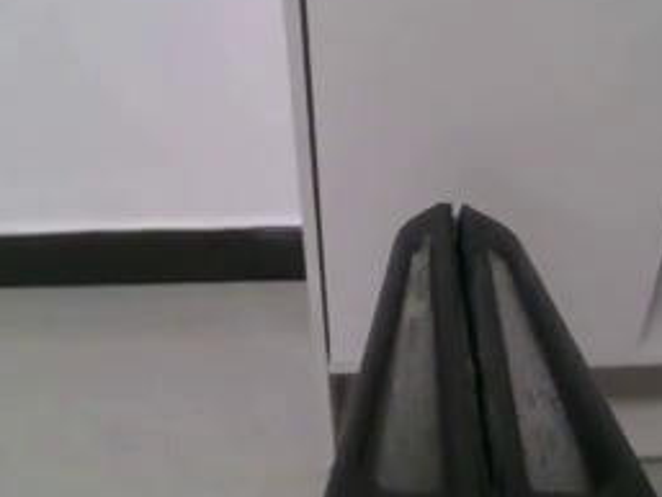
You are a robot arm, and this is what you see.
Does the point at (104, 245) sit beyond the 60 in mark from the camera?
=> no
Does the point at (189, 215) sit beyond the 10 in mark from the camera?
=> yes
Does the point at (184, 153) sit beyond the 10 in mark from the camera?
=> yes
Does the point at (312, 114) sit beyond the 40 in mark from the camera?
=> no
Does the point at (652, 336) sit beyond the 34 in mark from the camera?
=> no
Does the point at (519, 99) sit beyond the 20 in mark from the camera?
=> no
